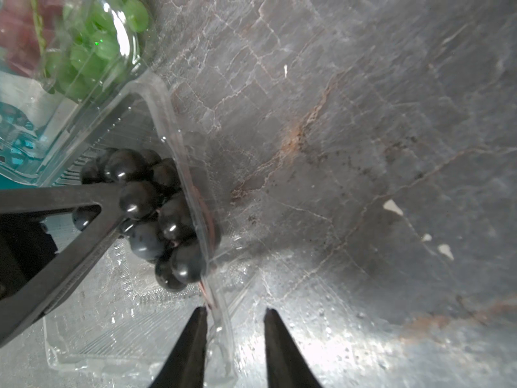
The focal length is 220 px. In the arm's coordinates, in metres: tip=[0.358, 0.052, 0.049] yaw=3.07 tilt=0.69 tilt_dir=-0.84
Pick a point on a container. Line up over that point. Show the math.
Container: pixel (113, 330)
Going straight down, the gripper lands at: (276, 284)
Offset right in the picture ≈ -0.178 m
Offset up in the picture ≈ -0.082 m
Picture right, in the arm's axes = (cos(yaw), sin(yaw)) = (cos(3.07), sin(3.07)) = (-0.997, 0.072)
Picture up, in the arm's axes = (-sin(yaw), cos(yaw)) = (-0.072, -0.997)
Move = offset right · picture right + offset up · picture up = -0.178 · (-0.997, 0.072) + (-0.082) · (-0.072, -0.997) = (0.183, 0.069) m
New position = tip + move = (0.358, 0.052) + (0.183, 0.069) = (0.541, 0.121) m
Distance to move = √(0.183² + 0.069²) = 0.196 m
Lined up to begin with (within 0.02 m)? 0.196 ≥ 0.02, so no
